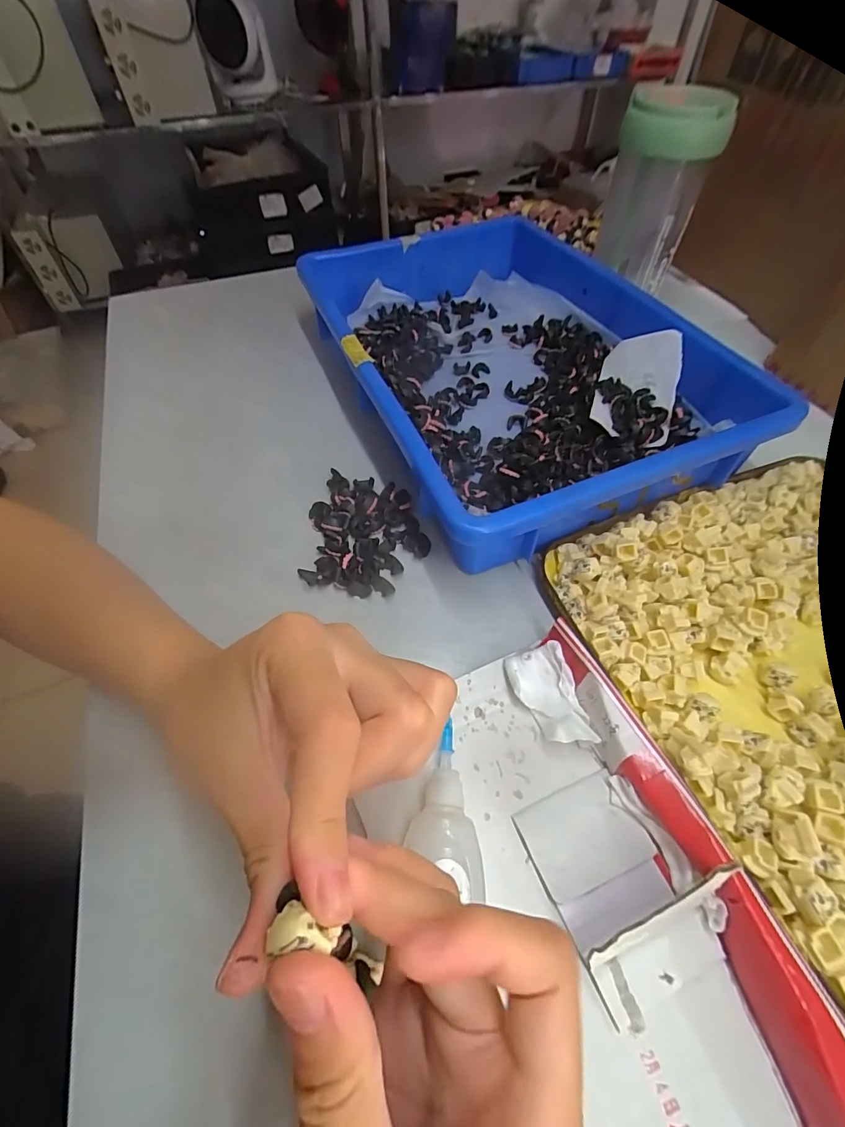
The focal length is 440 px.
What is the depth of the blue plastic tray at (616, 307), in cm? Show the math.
Endpoints: (351, 246), (529, 557)
Actual size: about 29.4 cm
Size in the image = sqrt((529 - 351)^2 + (557 - 246)^2) = 358 px
Depth = focal length * actual size / size in the image = 440 * 29.4 / 358 = 36.1 cm
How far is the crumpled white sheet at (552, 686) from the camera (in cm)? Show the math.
Endpoints: (549, 640), (594, 744)
Actual size: about 5.9 cm
Size in the image = sqrt((594 - 549)^2 + (744 - 640)^2) = 113 px
Depth = focal length * actual size / size in the image = 440 * 5.9 / 113 = 23.0 cm
